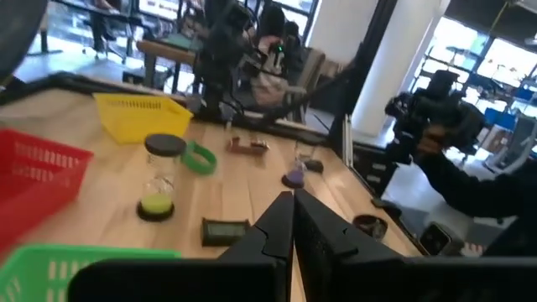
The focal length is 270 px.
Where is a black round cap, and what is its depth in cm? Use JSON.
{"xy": [164, 145], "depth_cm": 30.4}
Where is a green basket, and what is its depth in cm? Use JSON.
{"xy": [39, 268], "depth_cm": 19.9}
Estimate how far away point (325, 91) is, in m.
0.728
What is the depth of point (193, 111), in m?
0.701
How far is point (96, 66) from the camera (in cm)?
357.1
